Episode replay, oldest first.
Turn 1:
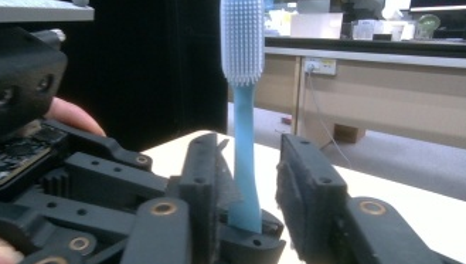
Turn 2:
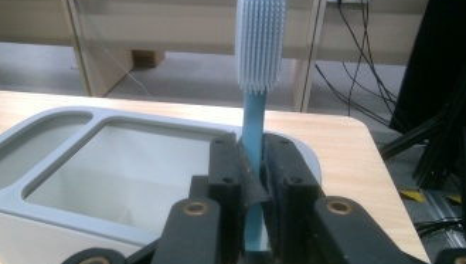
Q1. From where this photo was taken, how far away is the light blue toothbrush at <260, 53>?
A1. Around 8.7 cm.

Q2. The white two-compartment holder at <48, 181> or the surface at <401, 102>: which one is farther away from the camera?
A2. It would be the surface at <401, 102>.

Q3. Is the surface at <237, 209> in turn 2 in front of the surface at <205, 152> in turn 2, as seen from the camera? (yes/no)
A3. Yes.

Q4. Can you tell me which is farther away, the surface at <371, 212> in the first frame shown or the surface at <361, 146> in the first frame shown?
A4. The surface at <361, 146> in the first frame shown is the farther one.

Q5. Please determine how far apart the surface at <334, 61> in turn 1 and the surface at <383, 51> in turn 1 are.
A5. It comes to 54.4 cm.

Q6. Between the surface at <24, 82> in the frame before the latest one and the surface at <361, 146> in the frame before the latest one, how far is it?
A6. roughly 226.2 cm

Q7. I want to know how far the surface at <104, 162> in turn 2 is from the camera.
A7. Maybe 16.6 cm.

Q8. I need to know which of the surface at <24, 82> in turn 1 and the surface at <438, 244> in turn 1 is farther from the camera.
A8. The surface at <438, 244> in turn 1 is the more distant one.

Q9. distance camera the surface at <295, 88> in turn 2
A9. Close to 169.6 cm.

